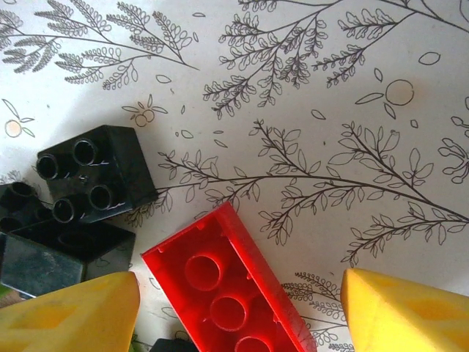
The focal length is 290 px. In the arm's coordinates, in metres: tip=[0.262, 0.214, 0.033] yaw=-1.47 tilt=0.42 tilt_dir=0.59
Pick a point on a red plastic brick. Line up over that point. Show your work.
Red plastic brick: pixel (223, 291)
Spot straight below the gripper: (240, 283)
Gap right in the image ≈ -0.006 m
Gap up in the image ≈ -0.002 m
Image right, in the arm's axes = (cos(yaw), sin(yaw)) = (cos(-1.47), sin(-1.47)) = (0.101, -0.995)
Image up, in the arm's axes = (-sin(yaw), cos(yaw)) = (0.995, 0.101)
Move = gap right · image right + gap up · image up = -0.006 · (0.101, -0.995) + (-0.002) · (0.995, 0.101) = (-0.003, 0.006) m
New position = tip + move = (0.262, 0.214) + (-0.003, 0.006) = (0.259, 0.220) m
Distance to move = √((-0.003)² + 0.006²) = 0.007 m
Lined up already (within 0.02 m)? 0.007 < 0.02, so yes
